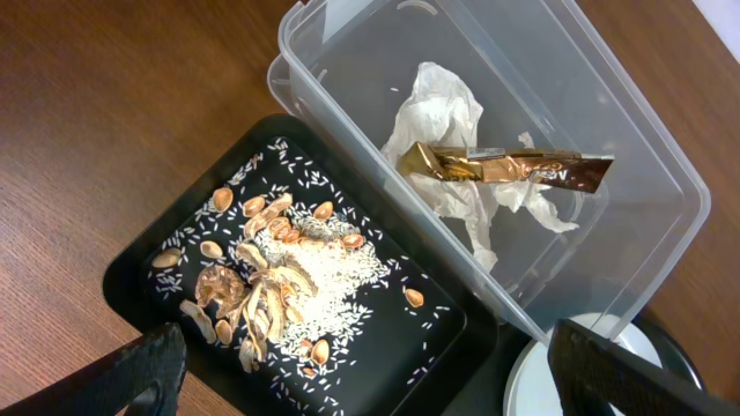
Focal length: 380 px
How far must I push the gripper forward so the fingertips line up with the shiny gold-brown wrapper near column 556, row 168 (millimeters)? approximately 211 millimeters
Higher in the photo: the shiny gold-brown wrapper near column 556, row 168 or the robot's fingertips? the shiny gold-brown wrapper near column 556, row 168
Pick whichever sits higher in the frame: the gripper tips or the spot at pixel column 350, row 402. the gripper tips
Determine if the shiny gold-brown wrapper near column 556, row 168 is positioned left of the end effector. nope
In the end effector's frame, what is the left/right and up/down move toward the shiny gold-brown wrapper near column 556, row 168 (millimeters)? right: 148 millimeters, then down: 30 millimeters
